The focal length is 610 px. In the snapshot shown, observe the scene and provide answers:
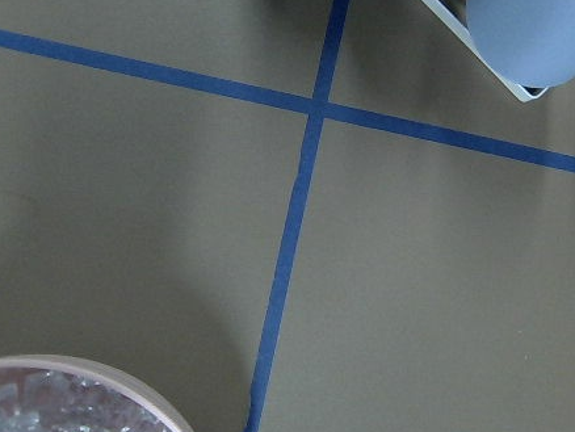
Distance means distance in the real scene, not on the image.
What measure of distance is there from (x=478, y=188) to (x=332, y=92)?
0.110 m

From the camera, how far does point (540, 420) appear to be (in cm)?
38.8

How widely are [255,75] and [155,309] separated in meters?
0.155

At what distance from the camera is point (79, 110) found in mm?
366

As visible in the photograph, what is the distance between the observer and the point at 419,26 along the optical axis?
37.4 centimetres

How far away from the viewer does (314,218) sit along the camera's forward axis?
0.376 m

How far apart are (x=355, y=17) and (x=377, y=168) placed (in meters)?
0.095

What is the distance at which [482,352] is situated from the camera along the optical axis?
1.262 feet

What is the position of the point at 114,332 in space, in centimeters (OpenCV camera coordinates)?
(-10.4, 7.0, 37.2)

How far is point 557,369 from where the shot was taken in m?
0.387

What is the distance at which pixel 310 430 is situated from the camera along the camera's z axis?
0.381 meters

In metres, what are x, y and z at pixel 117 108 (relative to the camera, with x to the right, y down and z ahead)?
(-0.102, -0.065, 0.367)

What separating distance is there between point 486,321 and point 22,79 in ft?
1.052

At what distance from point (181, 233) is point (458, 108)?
18.9 cm

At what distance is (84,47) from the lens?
0.364 metres

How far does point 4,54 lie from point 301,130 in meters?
0.182

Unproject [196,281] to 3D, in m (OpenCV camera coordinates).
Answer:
(-0.056, 0.040, 0.374)

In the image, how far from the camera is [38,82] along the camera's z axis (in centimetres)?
36.4
